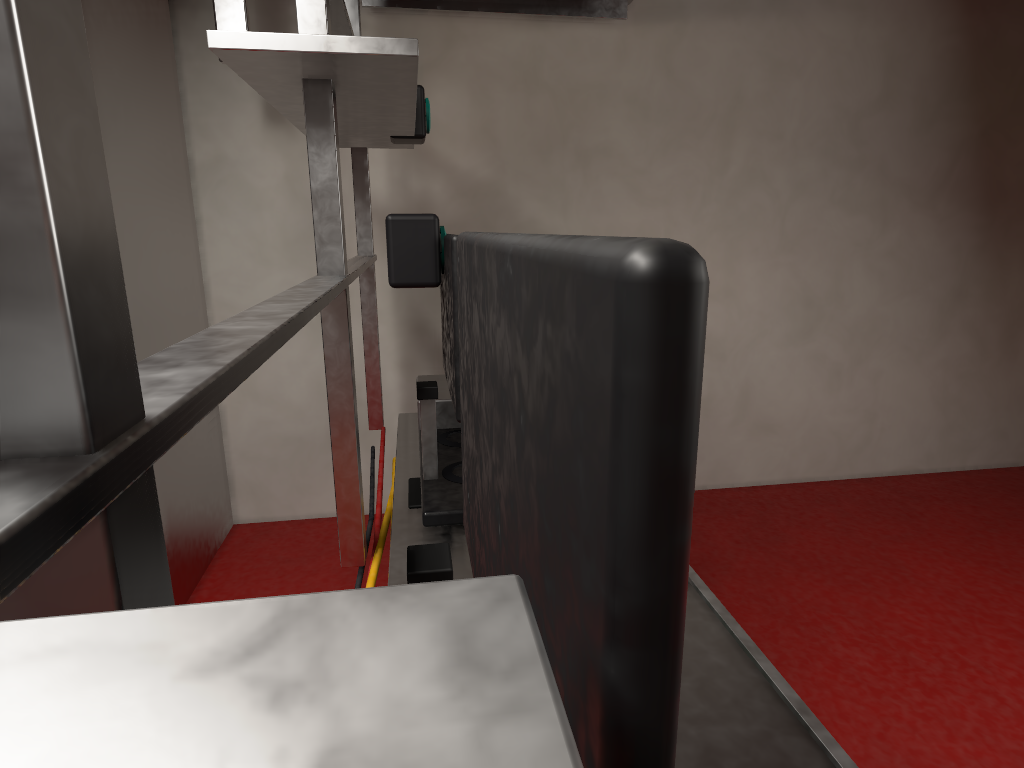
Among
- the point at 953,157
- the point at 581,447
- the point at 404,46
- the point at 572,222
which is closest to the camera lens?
the point at 581,447

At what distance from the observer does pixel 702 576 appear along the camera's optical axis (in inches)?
138.63

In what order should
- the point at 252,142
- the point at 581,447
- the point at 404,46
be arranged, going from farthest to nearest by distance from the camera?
the point at 252,142
the point at 404,46
the point at 581,447

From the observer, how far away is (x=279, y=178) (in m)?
3.711

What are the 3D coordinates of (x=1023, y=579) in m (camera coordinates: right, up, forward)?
(2.873, -1.098, 3.474)

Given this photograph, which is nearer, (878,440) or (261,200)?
(261,200)

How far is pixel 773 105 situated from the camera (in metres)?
4.076

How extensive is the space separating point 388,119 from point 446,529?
1.514m

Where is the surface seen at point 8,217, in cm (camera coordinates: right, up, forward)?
(-26.9, 8.9, 33.1)

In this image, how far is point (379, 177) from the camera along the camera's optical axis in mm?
3798

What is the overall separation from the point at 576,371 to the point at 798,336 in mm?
4715

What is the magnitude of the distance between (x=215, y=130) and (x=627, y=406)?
4085 millimetres

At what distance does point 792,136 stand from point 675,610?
4.645m

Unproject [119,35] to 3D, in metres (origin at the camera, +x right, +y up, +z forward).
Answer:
(-1.779, 1.579, 2.803)

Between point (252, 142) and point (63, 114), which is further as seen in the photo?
point (252, 142)

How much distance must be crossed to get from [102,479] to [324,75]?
61.78 inches

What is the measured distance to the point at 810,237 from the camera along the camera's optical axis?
14.234ft

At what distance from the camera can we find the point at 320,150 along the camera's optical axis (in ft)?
5.624

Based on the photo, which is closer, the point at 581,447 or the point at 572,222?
the point at 581,447

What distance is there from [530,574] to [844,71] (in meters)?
4.808

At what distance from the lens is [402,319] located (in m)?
4.027

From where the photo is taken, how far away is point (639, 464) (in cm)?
22.7

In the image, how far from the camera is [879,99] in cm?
418.0
